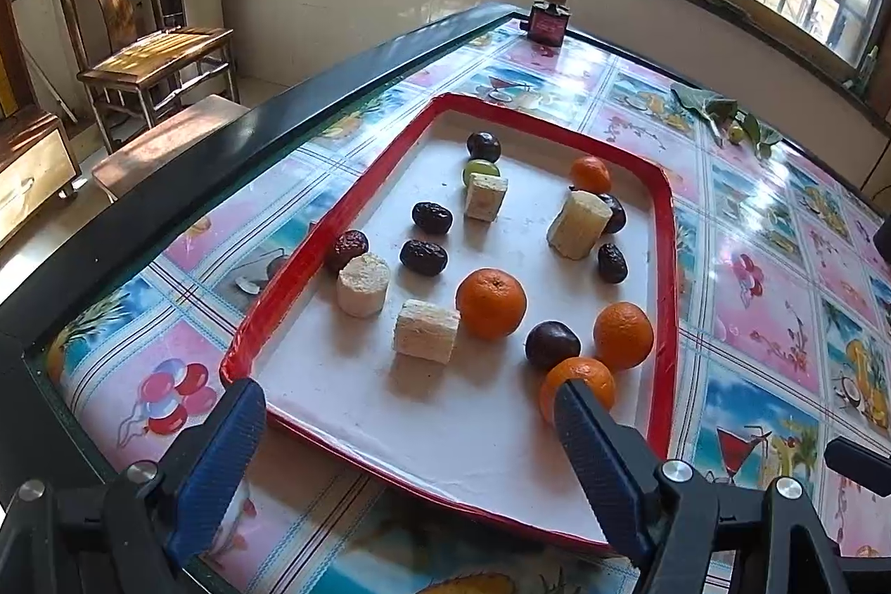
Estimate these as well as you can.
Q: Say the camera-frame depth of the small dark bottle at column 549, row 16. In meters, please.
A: About 0.521m
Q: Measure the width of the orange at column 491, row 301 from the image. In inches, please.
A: About 1.4in
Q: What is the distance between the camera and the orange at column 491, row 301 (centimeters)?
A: About 20.7cm
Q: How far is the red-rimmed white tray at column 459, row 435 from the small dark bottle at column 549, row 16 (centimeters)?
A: About 57.2cm
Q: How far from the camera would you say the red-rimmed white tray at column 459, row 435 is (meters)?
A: About 0.189m
